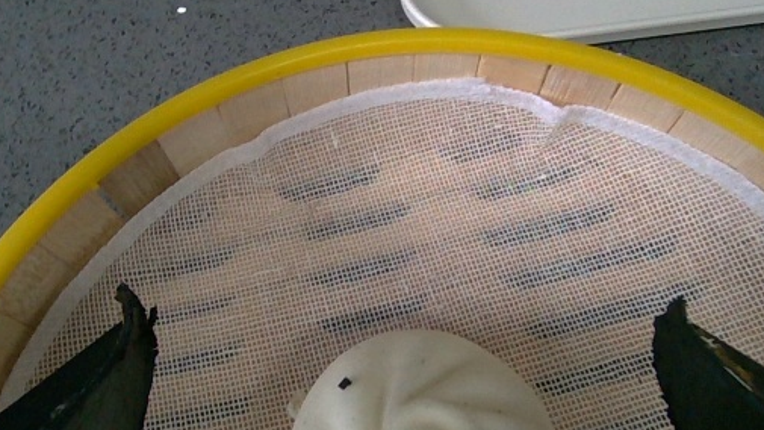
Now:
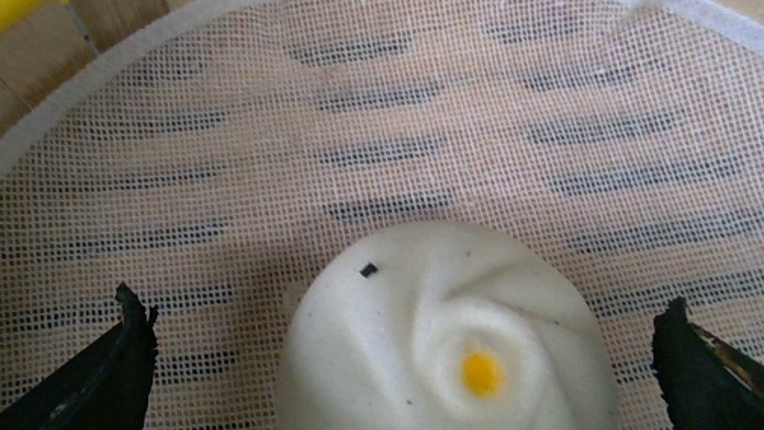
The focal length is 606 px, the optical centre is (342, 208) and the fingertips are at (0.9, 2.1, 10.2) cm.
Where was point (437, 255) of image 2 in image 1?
[398, 365]
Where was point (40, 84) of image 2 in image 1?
[83, 251]
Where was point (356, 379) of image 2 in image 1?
out of view
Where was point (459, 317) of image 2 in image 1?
[414, 417]
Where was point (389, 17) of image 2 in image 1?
[358, 155]
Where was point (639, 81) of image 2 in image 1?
[575, 181]
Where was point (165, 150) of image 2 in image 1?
[186, 289]
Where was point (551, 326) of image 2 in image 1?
[493, 415]
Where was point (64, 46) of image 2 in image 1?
[100, 220]
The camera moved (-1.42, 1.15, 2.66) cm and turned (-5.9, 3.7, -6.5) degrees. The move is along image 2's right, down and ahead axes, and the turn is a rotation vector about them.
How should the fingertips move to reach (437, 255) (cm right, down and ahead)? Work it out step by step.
In image 1: (398, 365)
Lens distortion: small
With the camera's turn undone = (398, 365) rotated by (5.9, -3.7, 6.5) degrees = (344, 303)
Shift in x = 344 − 437 = -93 px
Pixels from centre = 344 − 342 = 2 px
Depth = (focal length × move right − pixels from centre × move ahead) / shift = (606 × (-1.42) − 2 × 2.66) / (-93) = (-860.52 − 5.32) / (-93) = -865.84 / (-93) = 9.3 cm
Right of the camera = (x − centre x) × depth / focal length = (437 − 342) × 9.3 / 606 = 1.5 cm
Down from the camera = (y − centre y) × depth / focal length = (255 − 208) × 9.3 / 606 = 0.7 cm
From the fingertips = (right, down, depth) − fingertips = (1.5, 0.7, 9.3) − (0.9, 2.1, 10.2) = (0.6, -1.4, -0.9) cm
If I closed now, would that point be between the fingertips? maybe
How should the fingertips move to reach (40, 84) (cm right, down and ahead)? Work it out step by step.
In image 1: (83, 251)
Lens distortion: small
With the camera's turn undone = (83, 251) rotated by (5.9, -3.7, 6.5) degrees = (35, 156)
Shift in y = 156 − 84 = 72 px
Pixels from centre = 156 − 208 = -52 px
Depth = (focal length × move down − pixels from centre × move ahead) / shift = (606 × 1.15 − (-52) × 2.66) / 72 = (696.9 − (-138.32)) / 72 = 835.22 / 72 = 11.6 cm
Right of the camera = (x − centre x) × depth / focal length = (40 − 342) × 11.6 / 606 = -5.8 cm
Down from the camera = (y − centre y) × depth / focal length = (84 − 208) × 11.6 / 606 = -2.4 cm
From the fingertips = (right, down, depth) − fingertips = (-5.8, -2.4, 11.6) − (0.9, 2.1, 10.2) = (-6.7, -4.5, 1.4) cm
If I closed now, would that point be between the fingertips? no
